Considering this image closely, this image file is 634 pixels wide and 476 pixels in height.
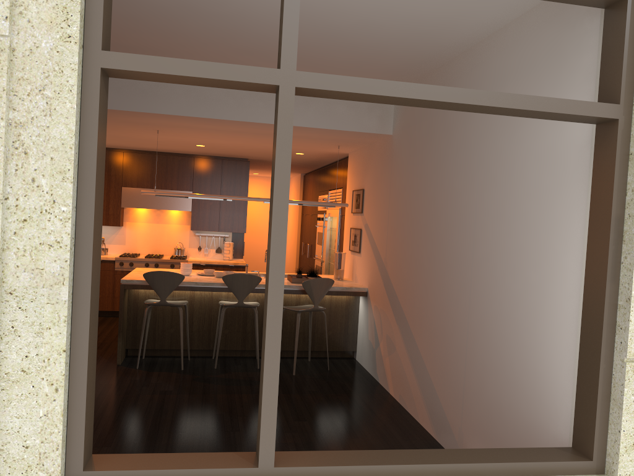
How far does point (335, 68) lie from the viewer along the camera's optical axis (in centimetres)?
482

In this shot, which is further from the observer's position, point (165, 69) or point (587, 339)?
point (587, 339)

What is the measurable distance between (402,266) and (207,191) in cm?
454

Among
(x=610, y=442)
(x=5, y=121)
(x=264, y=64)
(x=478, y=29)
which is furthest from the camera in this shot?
(x=264, y=64)

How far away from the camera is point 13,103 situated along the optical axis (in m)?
1.97

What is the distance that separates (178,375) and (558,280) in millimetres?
3989

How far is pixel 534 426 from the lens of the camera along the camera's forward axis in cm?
304

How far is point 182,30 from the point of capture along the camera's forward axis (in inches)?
160

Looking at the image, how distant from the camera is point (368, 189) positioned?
649 cm

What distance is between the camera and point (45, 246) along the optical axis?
201cm

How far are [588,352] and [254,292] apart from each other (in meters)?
4.03

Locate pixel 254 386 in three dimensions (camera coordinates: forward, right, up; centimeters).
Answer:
(538, -61, -145)

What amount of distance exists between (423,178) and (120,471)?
350cm

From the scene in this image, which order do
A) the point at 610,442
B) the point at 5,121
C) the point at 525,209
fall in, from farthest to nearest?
the point at 525,209, the point at 610,442, the point at 5,121

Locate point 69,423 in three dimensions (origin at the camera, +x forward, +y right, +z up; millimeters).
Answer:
(2094, -946, -707)

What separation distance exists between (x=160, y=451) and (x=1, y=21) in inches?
115

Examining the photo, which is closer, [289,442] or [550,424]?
[550,424]

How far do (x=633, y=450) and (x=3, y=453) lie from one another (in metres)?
2.59

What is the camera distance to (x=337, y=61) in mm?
4597

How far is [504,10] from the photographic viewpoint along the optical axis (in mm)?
3330

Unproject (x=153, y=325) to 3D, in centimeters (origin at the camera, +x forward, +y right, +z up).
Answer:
(617, -183, -99)

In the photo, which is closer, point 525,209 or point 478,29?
point 525,209

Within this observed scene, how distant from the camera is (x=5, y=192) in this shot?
6.49 ft
